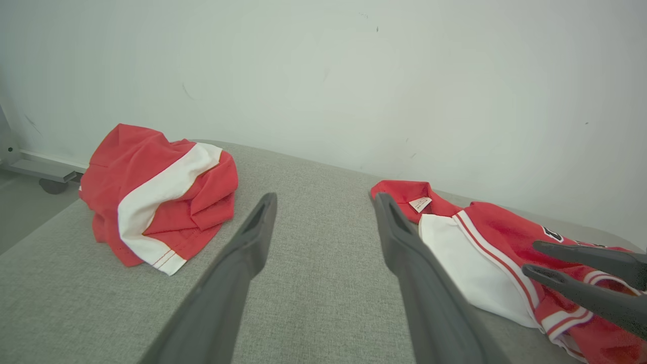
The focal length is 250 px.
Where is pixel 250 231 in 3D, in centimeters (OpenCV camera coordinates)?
(-2.4, 1.9, 8.3)

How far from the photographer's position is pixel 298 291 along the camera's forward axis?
0.21 m

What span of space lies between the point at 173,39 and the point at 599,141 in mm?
1034

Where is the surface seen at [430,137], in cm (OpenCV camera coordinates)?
(26.2, -9.0, 59.7)

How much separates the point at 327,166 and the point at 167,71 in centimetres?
43.4

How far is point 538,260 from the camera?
0.26m

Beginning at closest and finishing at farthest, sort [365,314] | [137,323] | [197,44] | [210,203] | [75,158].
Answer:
[137,323] → [365,314] → [210,203] → [197,44] → [75,158]

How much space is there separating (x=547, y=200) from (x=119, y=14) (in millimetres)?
1139

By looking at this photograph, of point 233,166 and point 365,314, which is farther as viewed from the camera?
point 233,166

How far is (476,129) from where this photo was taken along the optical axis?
583 millimetres

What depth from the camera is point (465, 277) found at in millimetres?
253

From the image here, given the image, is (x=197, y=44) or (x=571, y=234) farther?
(x=197, y=44)

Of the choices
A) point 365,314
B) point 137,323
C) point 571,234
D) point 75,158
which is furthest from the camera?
point 75,158

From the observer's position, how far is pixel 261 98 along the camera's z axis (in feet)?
1.87

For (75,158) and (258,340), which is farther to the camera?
(75,158)

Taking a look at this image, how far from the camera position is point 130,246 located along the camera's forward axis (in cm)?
19.6

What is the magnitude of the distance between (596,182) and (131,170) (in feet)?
3.29

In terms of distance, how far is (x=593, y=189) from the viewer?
643 mm

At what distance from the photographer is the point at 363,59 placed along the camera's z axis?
1.716 ft

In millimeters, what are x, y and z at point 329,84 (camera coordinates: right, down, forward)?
(17, -200, 549)

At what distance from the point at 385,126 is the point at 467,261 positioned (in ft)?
1.26

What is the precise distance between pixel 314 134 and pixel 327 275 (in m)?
0.42
